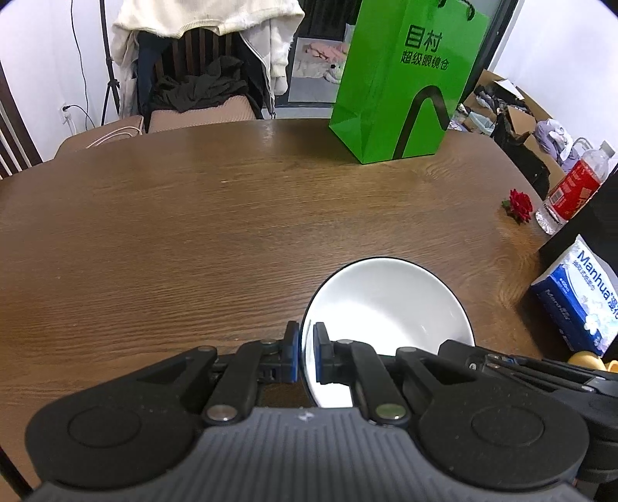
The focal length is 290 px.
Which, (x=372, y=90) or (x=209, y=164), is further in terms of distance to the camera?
(x=209, y=164)

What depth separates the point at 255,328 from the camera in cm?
25.9

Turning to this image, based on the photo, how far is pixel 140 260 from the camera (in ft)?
0.895

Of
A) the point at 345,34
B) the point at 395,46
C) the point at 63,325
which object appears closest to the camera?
the point at 63,325

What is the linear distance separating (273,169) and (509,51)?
273.4 centimetres

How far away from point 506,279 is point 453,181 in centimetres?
19.1

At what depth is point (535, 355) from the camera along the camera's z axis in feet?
0.932

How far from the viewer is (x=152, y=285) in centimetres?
26.1

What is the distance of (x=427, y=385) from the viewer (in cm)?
6.9

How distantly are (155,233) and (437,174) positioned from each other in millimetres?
432

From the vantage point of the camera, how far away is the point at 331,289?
0.554 feet

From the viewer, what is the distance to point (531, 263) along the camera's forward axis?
37.3 centimetres

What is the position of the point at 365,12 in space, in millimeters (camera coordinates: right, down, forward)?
(76, -322, 271)

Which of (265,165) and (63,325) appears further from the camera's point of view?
(265,165)

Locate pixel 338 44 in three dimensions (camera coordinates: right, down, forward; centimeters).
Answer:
(36.2, -253.7, 273.7)

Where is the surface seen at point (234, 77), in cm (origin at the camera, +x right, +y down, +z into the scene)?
(-28.3, -69.7, 93.5)

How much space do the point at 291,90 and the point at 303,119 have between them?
198.3cm

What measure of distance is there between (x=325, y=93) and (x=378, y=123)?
2.146 metres

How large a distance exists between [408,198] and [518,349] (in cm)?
26.1

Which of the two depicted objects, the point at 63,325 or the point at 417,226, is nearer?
the point at 63,325

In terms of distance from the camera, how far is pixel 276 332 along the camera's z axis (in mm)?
259

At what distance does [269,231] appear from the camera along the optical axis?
319 millimetres

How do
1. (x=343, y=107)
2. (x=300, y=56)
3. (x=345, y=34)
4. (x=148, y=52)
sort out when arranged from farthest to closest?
(x=345, y=34) > (x=300, y=56) > (x=148, y=52) > (x=343, y=107)
